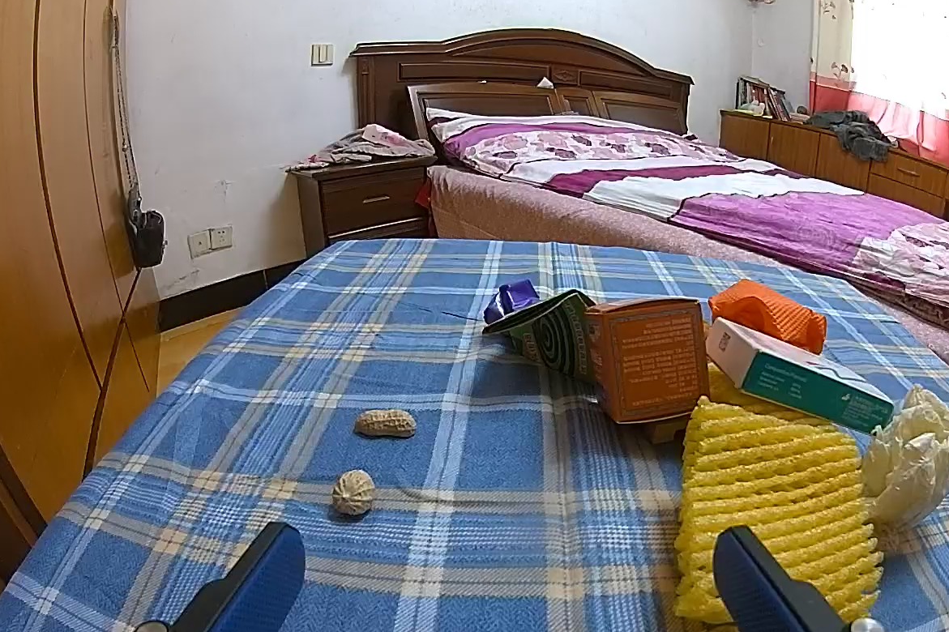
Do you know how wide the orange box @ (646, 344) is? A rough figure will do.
Best guess: 5 cm.
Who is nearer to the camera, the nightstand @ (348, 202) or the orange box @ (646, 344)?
The orange box is closer to the camera.
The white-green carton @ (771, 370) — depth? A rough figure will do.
Approximately 18 cm.
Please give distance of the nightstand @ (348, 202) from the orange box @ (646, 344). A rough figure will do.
Close to 160 cm.
